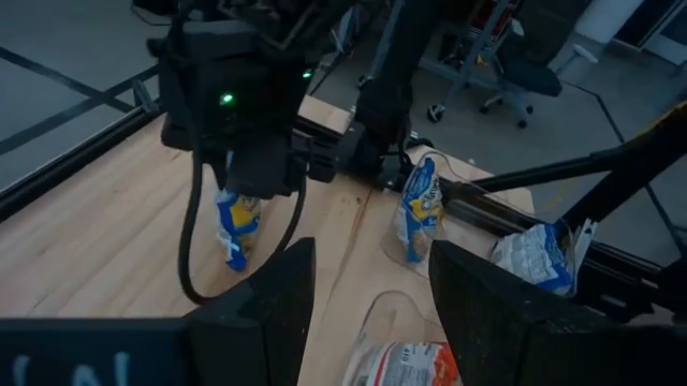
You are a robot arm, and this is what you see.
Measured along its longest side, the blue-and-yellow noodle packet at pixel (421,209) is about 15 centimetres.
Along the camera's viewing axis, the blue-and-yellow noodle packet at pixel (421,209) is 49 centimetres out.
